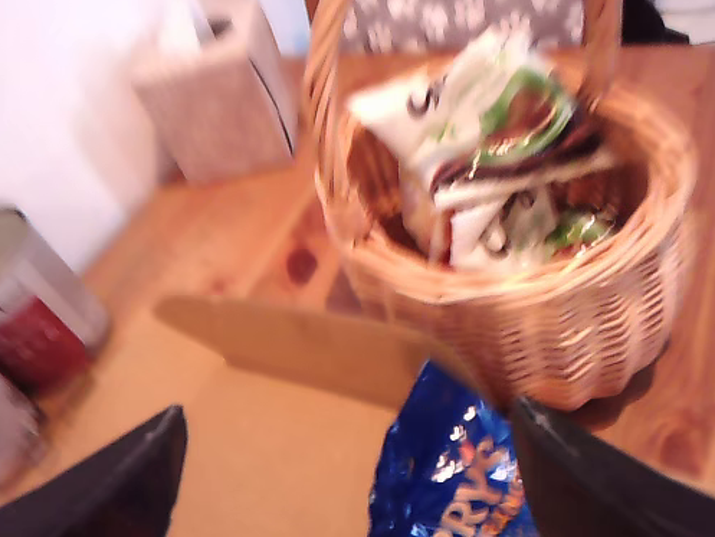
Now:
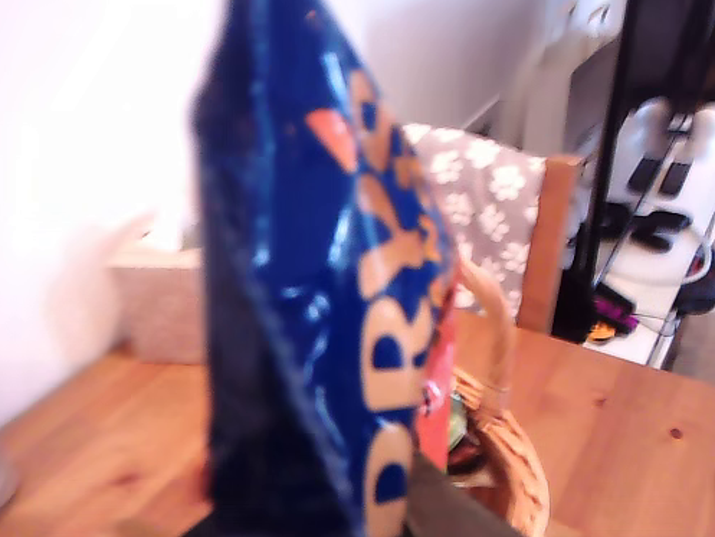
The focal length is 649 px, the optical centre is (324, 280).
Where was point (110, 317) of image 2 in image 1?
[150, 149]
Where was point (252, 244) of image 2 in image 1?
moved
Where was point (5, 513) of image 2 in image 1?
[108, 342]
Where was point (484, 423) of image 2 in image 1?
[592, 100]
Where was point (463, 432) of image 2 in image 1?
[570, 114]
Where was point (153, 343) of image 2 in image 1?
[200, 161]
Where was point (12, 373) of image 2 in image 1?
[71, 219]
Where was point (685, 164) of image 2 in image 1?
out of view
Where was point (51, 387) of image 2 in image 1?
[113, 231]
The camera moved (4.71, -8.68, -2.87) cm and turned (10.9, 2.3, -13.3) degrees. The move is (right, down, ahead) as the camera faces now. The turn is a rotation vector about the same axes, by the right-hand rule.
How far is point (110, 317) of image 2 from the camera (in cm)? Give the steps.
Same point in image 1: (150, 149)
Lens distortion: small
Without the rotation = (150, 149) rotated by (-10.9, -2.3, 13.3) degrees = (147, 234)
Shift in y = 234 − 317 = -83 px
Pixels from centre = 234 − 280 = -46 px
Depth = (focal length × move down − pixels from centre × move ahead) / shift = (649 × (-8.68) − (-46) × (-2.87)) / (-83) = (-5633.32 − 132.02) / (-83) = -5765.34 / (-83) = 69.5 cm
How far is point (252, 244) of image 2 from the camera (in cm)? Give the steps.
Same point in image 1: it moved, so can't triangulate
Estimated depth ≈ 6.4 cm
